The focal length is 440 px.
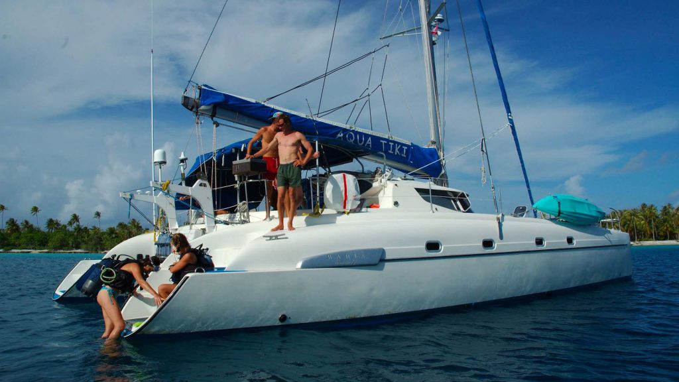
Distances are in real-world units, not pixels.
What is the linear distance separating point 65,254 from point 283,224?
2850 inches

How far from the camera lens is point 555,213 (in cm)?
791

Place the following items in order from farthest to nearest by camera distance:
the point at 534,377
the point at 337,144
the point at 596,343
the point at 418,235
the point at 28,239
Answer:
the point at 28,239 > the point at 337,144 > the point at 418,235 > the point at 596,343 > the point at 534,377

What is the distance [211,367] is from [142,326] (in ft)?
3.70

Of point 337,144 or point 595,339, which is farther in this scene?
point 337,144

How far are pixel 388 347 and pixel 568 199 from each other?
532 centimetres

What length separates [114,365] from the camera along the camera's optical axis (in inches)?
155

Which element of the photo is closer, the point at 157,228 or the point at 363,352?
the point at 363,352

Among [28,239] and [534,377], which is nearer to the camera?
[534,377]

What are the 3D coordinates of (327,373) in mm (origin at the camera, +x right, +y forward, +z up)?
(-104, 3723, -1555)

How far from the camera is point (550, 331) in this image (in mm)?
5246

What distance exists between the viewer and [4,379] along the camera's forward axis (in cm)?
367

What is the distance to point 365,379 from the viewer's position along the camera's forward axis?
360cm

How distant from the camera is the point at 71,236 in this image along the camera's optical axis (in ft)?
232

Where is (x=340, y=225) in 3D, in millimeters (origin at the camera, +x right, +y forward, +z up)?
(13, 5641, -441)

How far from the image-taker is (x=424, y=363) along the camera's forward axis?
13.1ft

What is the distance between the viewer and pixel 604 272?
8445 millimetres

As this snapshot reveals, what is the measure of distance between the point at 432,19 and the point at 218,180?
5.60m

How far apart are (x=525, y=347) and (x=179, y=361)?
11.4ft

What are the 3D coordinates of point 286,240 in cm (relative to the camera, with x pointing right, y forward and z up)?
(-62, 516, -58)

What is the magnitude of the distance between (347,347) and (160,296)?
7.60 ft

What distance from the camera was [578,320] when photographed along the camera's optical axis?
19.0ft

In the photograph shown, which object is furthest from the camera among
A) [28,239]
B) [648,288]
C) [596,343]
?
[28,239]
